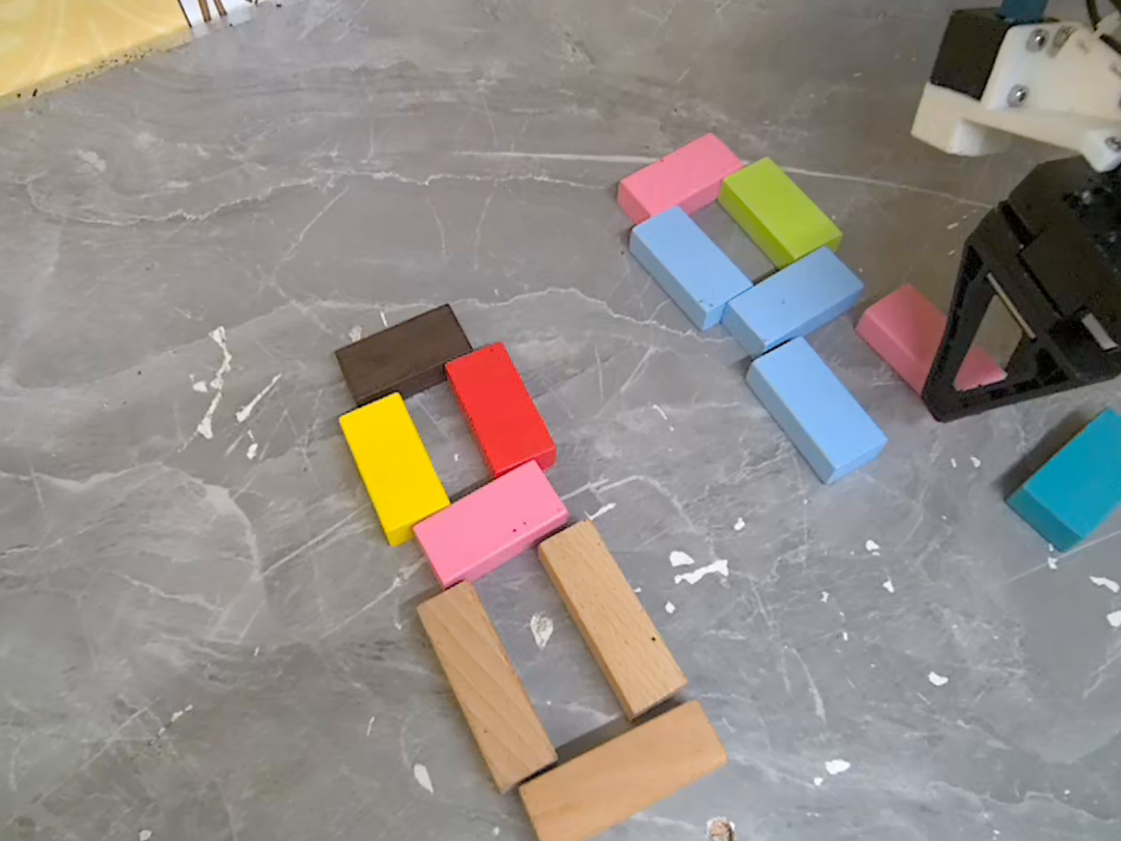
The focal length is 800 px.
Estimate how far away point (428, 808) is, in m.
0.299
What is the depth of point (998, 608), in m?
0.321
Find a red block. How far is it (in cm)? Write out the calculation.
Position in the image: (495, 400)
Edge pixels: (473, 351), (524, 462)
Size in the image = sqrt((524 - 473)^2 + (462 - 351)^2) = 122 px
True size ≈ 5.7 cm
Depth = focal length * true size / size in the image = 800 * 5.7 / 122 = 37.4 cm
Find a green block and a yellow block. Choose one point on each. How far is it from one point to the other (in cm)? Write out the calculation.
Green block: pixel (772, 209), depth ≈ 39.5 cm
Yellow block: pixel (384, 441), depth ≈ 35.1 cm
Offset in the image plane ≈ 21.7 cm
Depth offset = 39.5 - 35.1 = 4.4 cm
Total distance = sqrt(offset in the image plane^2 + depth offset^2) = sqrt(21.7^2 + 4.4^2) = 22.1 cm
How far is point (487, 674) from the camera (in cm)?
30.6
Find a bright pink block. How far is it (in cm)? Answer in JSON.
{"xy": [898, 327], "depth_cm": 36.5}
